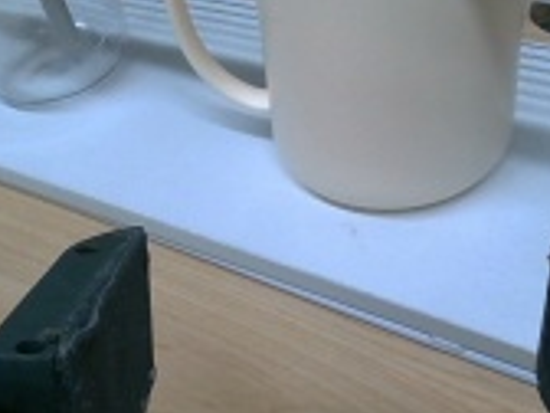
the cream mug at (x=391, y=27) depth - 19.2 centimetres
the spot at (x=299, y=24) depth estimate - 20.4 centimetres
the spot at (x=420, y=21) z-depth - 19.0 centimetres
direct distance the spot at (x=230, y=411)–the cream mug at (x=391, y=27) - 11.9 centimetres
